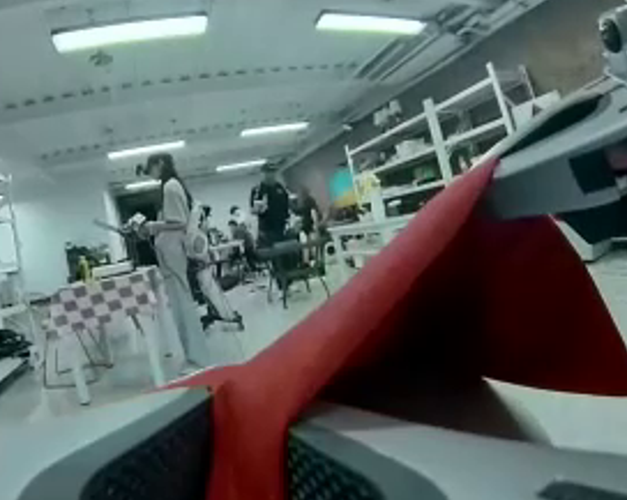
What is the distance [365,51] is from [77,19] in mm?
3623

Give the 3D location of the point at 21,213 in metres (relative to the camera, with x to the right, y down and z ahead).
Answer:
(-4.383, -0.504, 4.072)

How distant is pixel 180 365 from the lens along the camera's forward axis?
2542mm

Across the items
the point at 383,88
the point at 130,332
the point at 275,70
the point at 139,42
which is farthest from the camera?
the point at 383,88

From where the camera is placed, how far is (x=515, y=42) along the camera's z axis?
3486 millimetres

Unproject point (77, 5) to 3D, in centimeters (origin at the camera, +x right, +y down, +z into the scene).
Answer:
(-173.5, -192.6, 189.4)

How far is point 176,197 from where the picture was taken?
7.473 ft

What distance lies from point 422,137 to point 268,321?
3312mm

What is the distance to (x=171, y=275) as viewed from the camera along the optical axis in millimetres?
2386

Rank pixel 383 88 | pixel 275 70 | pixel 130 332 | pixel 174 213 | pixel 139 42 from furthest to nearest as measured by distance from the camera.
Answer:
1. pixel 383 88
2. pixel 275 70
3. pixel 130 332
4. pixel 139 42
5. pixel 174 213

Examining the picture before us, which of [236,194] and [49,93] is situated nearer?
[49,93]

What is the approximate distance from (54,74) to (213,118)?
2.538 metres

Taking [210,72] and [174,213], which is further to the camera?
[210,72]

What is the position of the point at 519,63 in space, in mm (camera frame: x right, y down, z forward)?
(2425, -2001, 3538)

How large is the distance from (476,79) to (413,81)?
1038 millimetres

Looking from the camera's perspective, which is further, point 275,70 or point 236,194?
point 236,194

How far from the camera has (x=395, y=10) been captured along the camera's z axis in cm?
339.1

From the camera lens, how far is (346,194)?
5.677 m

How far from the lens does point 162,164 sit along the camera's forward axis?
2.253m

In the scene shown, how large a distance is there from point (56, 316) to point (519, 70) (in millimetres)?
4887

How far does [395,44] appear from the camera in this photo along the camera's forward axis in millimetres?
4094

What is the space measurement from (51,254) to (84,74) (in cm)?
298.2

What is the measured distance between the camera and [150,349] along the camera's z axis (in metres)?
2.024
